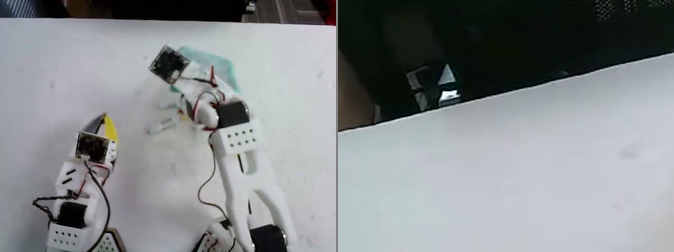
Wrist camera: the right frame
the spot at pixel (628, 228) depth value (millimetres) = 315
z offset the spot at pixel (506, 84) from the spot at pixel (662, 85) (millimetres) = 223
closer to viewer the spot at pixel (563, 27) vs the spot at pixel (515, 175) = spot at pixel (515, 175)
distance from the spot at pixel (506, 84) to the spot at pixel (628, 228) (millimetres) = 363
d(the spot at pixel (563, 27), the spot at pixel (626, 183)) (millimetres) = 304
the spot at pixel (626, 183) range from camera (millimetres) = 350
